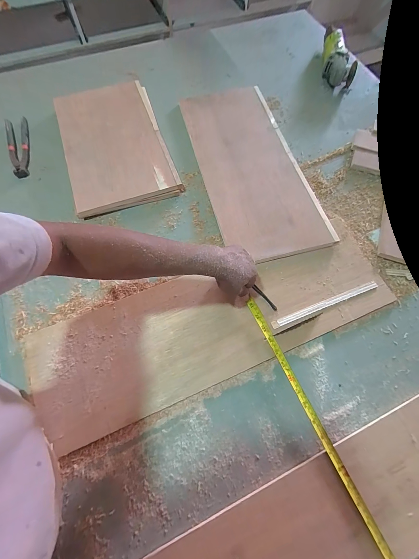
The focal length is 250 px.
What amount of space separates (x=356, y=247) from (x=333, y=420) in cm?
37.9

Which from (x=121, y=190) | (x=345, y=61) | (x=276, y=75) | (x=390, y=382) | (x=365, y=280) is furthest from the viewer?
(x=276, y=75)

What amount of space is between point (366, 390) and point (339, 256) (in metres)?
0.285

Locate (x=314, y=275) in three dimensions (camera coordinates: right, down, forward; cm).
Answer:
(23.5, -0.9, 55.3)

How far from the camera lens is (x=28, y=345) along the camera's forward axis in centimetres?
48.8

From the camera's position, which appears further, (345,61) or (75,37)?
(75,37)

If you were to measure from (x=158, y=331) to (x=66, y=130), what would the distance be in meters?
0.619

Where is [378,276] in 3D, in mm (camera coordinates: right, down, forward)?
(381, -8, 557)

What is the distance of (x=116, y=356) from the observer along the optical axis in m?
0.477

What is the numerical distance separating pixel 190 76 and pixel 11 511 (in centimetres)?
117.6

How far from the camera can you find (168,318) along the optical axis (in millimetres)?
506

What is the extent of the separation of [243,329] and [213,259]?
7.25 inches

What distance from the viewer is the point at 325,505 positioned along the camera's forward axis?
0.398m

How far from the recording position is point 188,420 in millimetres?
446

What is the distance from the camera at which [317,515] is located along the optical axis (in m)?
0.391

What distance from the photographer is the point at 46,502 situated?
274mm

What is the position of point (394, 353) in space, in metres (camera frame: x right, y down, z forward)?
(0.380, 0.151, 0.506)

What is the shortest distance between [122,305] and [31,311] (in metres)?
0.192

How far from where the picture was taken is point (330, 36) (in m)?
0.875

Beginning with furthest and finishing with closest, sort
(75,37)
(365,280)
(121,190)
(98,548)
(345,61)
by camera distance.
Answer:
(75,37) → (345,61) → (121,190) → (365,280) → (98,548)

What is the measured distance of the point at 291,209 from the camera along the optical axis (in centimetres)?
60.9

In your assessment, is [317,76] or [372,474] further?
[317,76]

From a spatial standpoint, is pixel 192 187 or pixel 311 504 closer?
pixel 311 504
